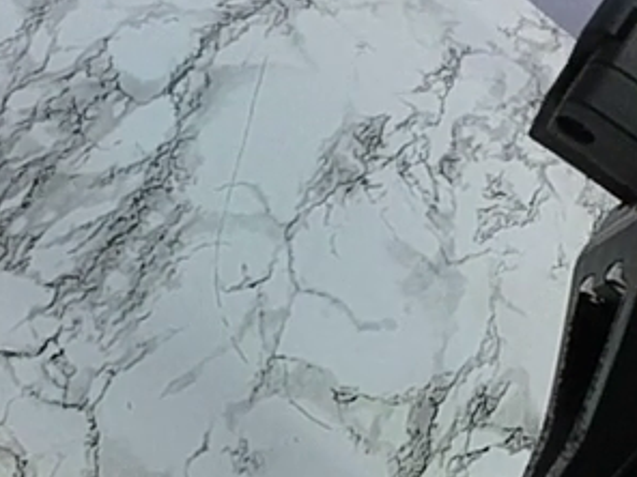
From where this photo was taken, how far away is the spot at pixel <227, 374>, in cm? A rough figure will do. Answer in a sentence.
The distance from the camera to the spot at pixel <227, 374> is 31 cm.

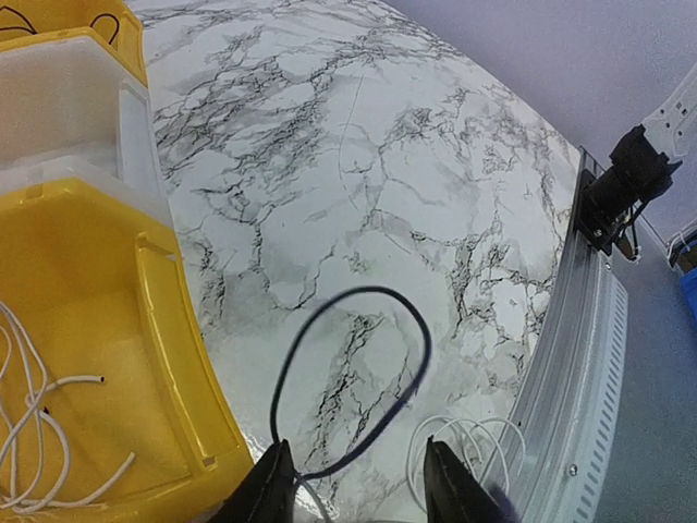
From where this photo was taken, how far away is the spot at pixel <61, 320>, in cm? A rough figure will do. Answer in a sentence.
The distance from the camera to the spot at pixel <61, 320> is 14 cm.

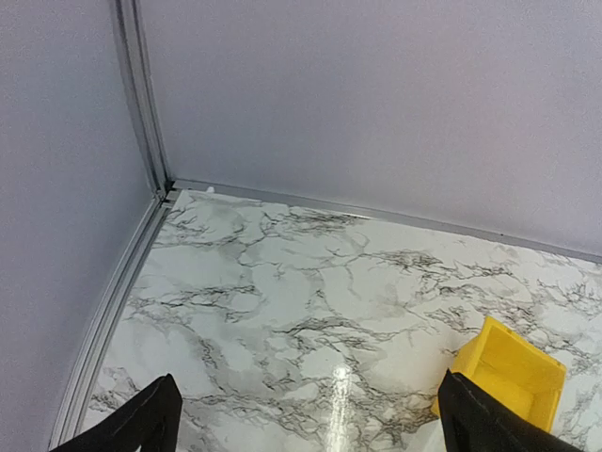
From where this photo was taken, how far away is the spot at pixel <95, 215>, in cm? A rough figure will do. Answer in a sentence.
The distance from the camera to the spot at pixel <95, 215> is 37 cm.

